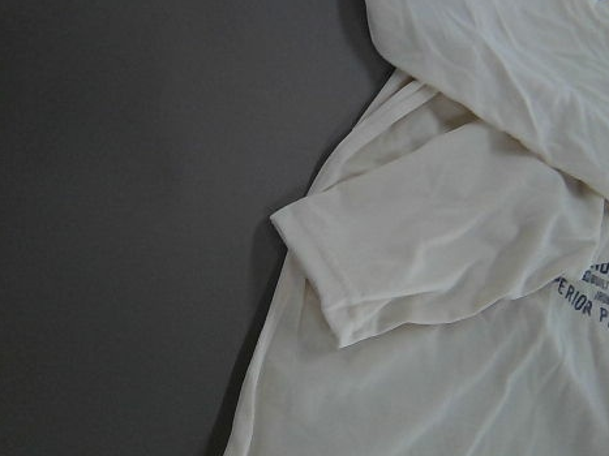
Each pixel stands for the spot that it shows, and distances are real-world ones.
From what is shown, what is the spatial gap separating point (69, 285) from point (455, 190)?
0.570 feet

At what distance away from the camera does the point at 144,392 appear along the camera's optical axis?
0.813ft

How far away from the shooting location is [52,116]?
0.236m

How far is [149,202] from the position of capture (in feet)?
0.810

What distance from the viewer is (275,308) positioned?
0.861 feet

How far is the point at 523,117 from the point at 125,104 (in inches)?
7.21

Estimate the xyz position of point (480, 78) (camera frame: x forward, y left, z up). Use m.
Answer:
(0.281, -0.082, 0.070)

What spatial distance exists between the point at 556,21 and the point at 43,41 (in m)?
0.238

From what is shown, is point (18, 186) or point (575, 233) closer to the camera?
point (18, 186)

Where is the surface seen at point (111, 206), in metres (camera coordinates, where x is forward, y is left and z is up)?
(0.243, 0.077, 0.009)

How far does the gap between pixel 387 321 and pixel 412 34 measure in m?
0.130

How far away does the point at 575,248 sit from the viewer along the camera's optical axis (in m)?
0.304

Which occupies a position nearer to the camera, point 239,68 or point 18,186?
point 18,186

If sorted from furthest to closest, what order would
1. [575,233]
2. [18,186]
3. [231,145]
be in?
[575,233]
[231,145]
[18,186]

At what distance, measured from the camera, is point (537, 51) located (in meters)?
0.293

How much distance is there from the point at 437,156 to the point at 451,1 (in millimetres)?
74

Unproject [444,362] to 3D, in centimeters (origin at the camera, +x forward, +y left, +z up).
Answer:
(28.5, -6.5, -6.3)

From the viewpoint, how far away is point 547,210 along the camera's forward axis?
29.9 centimetres

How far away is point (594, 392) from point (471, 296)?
86mm

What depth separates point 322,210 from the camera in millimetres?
266

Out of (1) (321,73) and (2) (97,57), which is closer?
(2) (97,57)

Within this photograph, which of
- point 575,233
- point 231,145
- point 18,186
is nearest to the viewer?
point 18,186

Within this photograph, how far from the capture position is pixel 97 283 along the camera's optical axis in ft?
0.792
